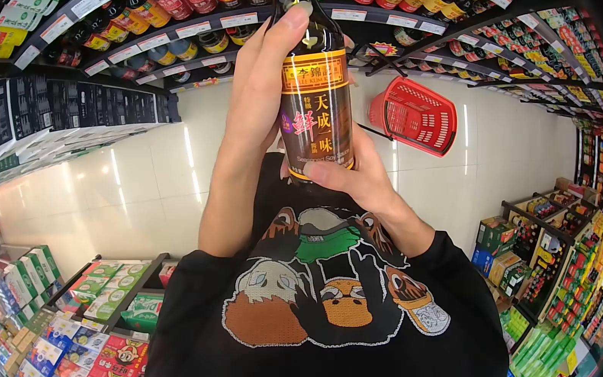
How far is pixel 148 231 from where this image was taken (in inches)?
55.07

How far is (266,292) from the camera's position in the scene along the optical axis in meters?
0.238

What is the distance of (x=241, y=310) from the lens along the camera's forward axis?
0.709ft

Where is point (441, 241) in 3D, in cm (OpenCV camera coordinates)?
(23.1, 8.3, 32.8)

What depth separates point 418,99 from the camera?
3.535ft

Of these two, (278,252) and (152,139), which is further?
(152,139)

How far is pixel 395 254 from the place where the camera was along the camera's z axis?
337 mm

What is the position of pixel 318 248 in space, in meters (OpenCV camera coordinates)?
(0.023, 0.078, 0.300)

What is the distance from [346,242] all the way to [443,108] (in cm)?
113.8

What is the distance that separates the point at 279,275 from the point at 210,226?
107 mm

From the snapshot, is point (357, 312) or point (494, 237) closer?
point (357, 312)

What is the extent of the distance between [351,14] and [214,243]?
0.623m

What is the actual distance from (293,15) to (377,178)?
0.566 ft

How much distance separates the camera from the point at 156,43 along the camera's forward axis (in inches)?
17.96

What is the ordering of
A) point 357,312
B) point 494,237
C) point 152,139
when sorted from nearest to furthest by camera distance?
point 357,312 → point 152,139 → point 494,237

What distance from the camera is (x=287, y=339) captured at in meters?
0.188

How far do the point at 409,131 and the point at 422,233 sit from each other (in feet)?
3.746

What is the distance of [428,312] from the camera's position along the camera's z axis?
206 millimetres

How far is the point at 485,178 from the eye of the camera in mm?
1429

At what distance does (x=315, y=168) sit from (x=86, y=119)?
771mm

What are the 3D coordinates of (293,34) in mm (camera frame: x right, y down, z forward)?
(-3, -102, 131)

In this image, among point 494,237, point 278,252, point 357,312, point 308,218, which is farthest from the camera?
point 494,237
